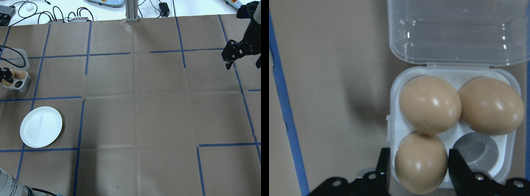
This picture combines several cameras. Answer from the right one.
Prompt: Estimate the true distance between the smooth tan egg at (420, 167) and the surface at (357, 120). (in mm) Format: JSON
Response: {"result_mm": 84}

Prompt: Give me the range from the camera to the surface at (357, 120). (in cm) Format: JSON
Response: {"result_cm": 18.7}

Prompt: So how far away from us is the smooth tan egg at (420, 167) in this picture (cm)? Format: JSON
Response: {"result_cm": 13.0}

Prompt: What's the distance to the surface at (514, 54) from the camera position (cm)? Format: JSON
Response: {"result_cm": 17.7}

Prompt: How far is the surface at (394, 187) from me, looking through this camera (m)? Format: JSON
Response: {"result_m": 0.201}

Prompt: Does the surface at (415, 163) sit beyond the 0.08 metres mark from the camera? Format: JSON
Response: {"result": true}

